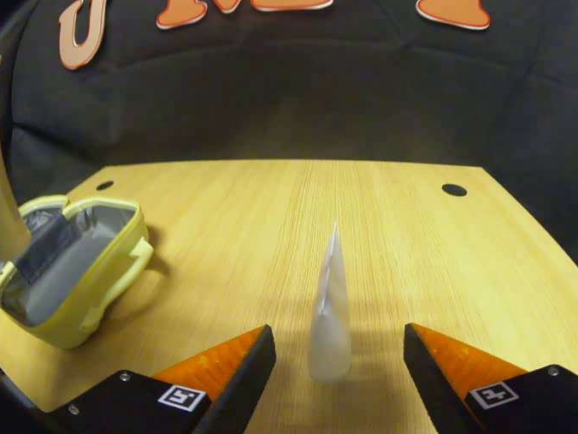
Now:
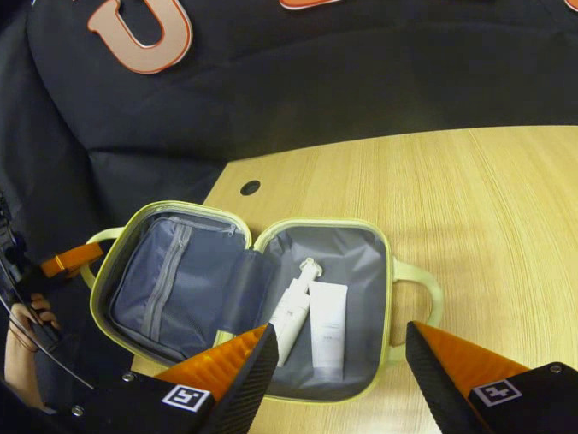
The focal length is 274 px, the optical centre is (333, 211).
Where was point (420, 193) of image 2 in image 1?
[218, 201]
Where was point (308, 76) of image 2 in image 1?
[163, 88]
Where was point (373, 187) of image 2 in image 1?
[184, 194]
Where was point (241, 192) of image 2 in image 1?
[97, 188]
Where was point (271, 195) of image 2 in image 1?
[113, 193]
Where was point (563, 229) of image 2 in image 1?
[361, 248]
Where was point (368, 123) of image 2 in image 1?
[207, 140]
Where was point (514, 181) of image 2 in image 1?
[323, 199]
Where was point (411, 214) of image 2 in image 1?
[198, 217]
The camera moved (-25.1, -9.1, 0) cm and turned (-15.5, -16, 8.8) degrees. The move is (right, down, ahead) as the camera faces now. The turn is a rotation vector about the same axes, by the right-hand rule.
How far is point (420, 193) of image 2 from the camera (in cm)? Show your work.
Match in image 1: (218, 201)
Lens distortion: too large to triangulate
Depth by eye ≈ 50.0 cm
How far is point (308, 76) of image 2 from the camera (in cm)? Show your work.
Match in image 1: (163, 88)
Lens distortion: too large to triangulate
Depth by eye ≈ 46.7 cm
